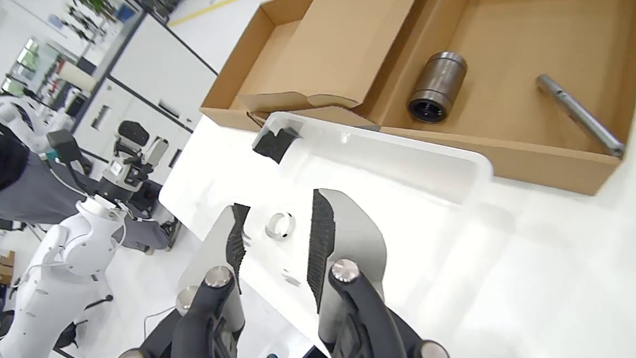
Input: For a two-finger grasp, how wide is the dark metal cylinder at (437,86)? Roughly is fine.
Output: Approximately 5 cm.
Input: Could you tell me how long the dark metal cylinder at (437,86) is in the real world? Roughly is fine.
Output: 9 cm.
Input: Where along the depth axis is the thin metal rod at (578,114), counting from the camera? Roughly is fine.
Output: Depth: 22 cm.
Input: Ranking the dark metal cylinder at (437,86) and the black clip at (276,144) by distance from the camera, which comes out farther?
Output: That's the black clip.
